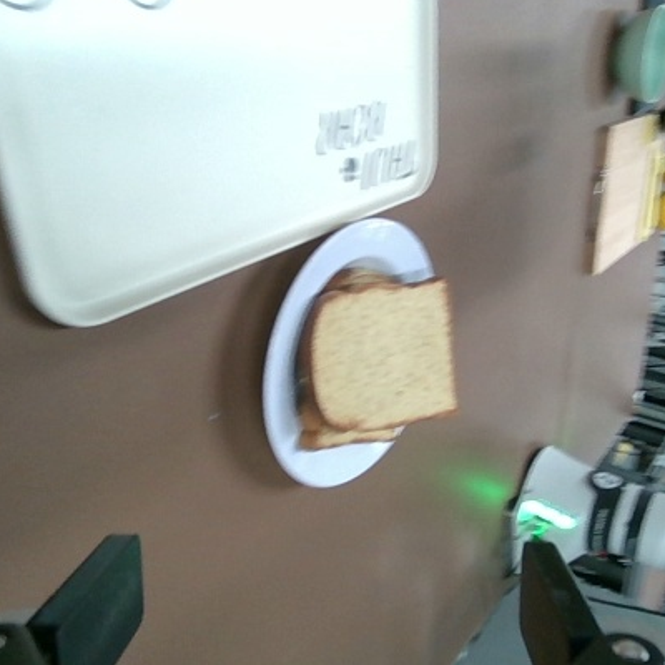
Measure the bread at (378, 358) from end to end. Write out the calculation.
True size ≈ 10.8 cm
Edge pixels: (373, 283), (383, 427)
Size in the image = √((383 - 373)² + (427 - 283)²) = 144 px
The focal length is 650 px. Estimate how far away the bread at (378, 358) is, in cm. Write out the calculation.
Distance from the camera = focal length · true size / size in the image = 650 · 10.8 / 144 = 48.8 cm
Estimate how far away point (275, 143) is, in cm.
43.8
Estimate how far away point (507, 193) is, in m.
0.750
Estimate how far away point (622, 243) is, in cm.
114.4
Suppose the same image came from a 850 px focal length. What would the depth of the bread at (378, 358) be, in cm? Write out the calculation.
Distance from the camera = focal length · true size / size in the image = 850 · 10.8 / 144 = 63.8 cm
